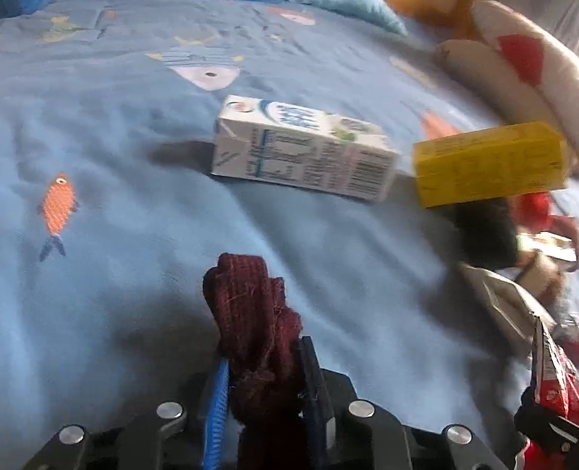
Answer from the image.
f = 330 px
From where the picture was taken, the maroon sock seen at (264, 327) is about 0.11 m away.
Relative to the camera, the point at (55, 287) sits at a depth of 0.12 m.
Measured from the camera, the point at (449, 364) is 0.16 m away.
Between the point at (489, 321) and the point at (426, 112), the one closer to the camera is the point at (489, 321).
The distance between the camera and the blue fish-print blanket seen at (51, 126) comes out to 0.19 m.
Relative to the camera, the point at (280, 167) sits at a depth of 0.19 m.
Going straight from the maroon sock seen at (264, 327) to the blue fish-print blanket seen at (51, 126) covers 0.22 m.
